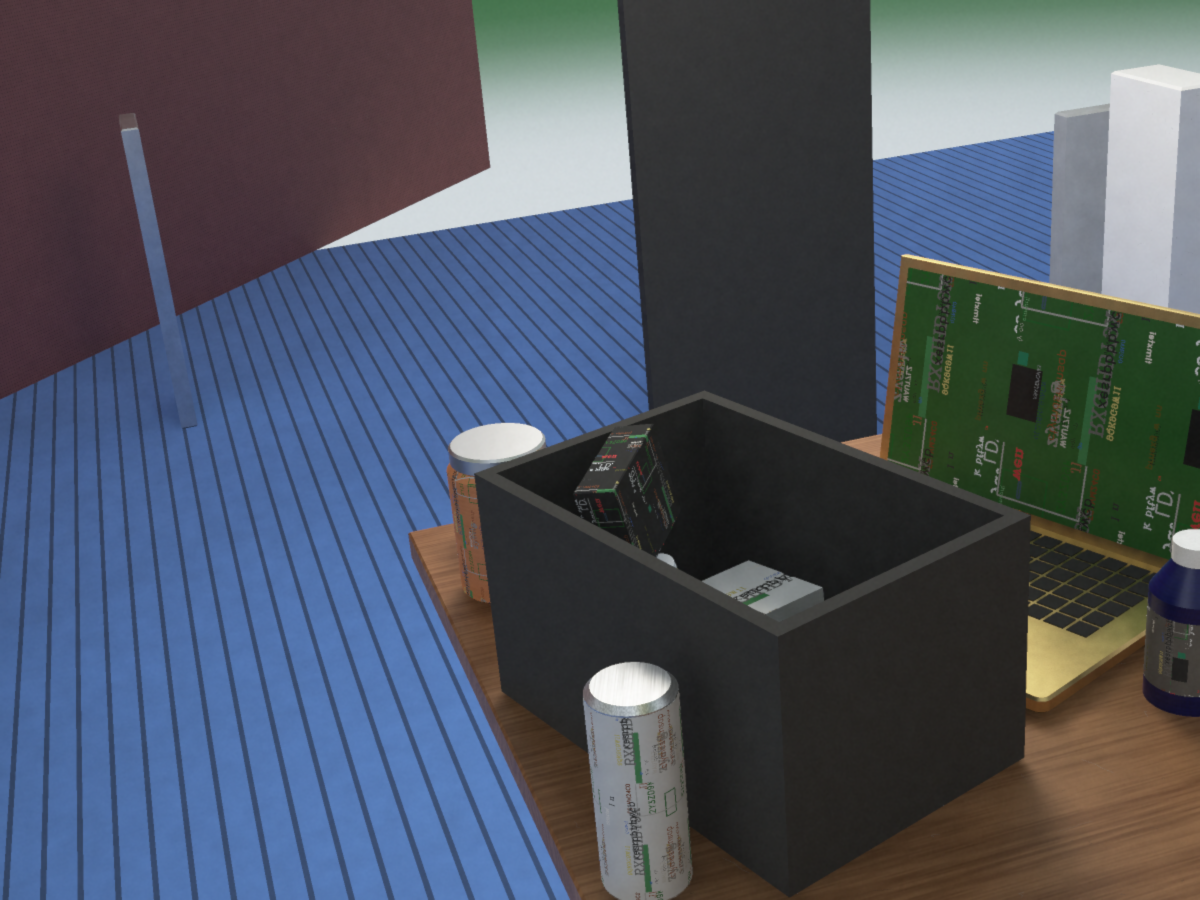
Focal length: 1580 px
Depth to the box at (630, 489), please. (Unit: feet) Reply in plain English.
Roughly 3.4 ft from the viewpoint.

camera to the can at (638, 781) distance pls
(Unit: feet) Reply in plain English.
It's about 2.8 ft away.

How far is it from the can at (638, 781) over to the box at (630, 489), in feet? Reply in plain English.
About 0.7 ft, straight-line.

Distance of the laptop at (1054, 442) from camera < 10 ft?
Yep

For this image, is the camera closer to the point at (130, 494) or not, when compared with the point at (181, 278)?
Yep

